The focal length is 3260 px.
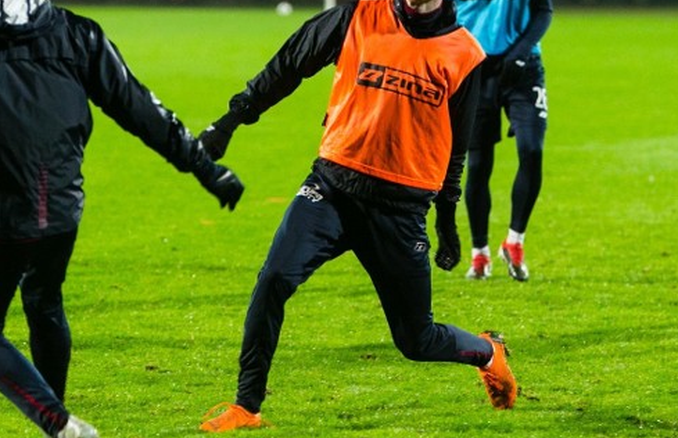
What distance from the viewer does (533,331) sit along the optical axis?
51.8 ft

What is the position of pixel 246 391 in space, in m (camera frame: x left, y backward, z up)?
(0.34, -11.89, -0.63)

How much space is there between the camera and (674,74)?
47.1 meters

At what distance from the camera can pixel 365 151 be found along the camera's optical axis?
11704 millimetres

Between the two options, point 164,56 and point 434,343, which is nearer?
point 434,343

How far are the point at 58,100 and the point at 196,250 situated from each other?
34.7 feet

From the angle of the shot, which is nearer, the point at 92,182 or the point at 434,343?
the point at 434,343

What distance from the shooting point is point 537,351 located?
14.9m

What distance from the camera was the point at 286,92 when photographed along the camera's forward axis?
11999mm

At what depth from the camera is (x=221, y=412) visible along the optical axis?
40.5ft

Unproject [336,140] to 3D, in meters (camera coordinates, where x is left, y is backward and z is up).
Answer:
(0.01, -11.80, 0.28)

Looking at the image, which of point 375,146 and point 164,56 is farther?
point 164,56

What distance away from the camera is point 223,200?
10.4m

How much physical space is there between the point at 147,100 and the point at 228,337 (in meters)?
5.27

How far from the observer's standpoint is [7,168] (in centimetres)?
985

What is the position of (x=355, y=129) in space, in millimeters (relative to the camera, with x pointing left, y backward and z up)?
(-60, -11735, 321)

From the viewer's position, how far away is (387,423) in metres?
12.3

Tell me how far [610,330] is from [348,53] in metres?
4.47

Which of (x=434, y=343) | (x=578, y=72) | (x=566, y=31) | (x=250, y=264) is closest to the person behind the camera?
(x=434, y=343)

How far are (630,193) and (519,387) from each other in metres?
12.2

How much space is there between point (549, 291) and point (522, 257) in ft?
2.66

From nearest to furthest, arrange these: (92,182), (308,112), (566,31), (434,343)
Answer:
1. (434,343)
2. (92,182)
3. (308,112)
4. (566,31)

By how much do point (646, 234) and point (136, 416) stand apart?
32.4ft
